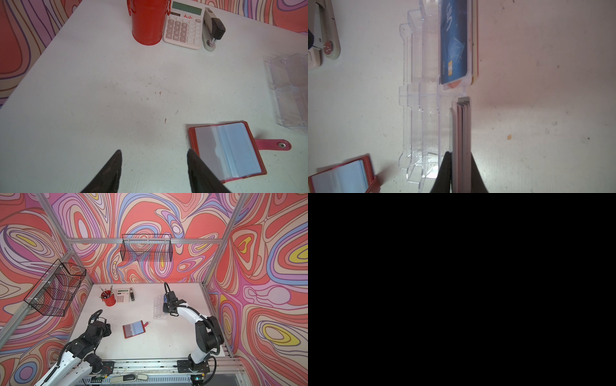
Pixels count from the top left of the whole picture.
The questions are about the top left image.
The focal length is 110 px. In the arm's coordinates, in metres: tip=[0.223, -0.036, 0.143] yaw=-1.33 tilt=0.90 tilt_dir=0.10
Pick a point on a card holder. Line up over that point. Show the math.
Card holder: pixel (228, 150)
Going straight down, the gripper lands at: (143, 150)
Error right in the picture ≈ 0.180 m
Error up in the picture ≈ -0.001 m
Picture right, in the arm's axes = (cos(yaw), sin(yaw)) = (cos(-1.33), sin(-1.33)) = (0.238, -0.971)
Picture up, in the arm's axes = (-sin(yaw), cos(yaw)) = (0.971, 0.238)
Move = error right × picture right + error up × picture up = 0.180 × (0.238, -0.971) + (-0.001) × (0.971, 0.238) = (0.042, -0.175) m
Target = tip + move = (0.223, -0.036) + (0.042, -0.175) = (0.265, -0.211) m
Length of the move = √(0.042² + (-0.175)²) = 0.180 m
Already lined up (within 0.02 m)? 0.180 ≥ 0.02, so no
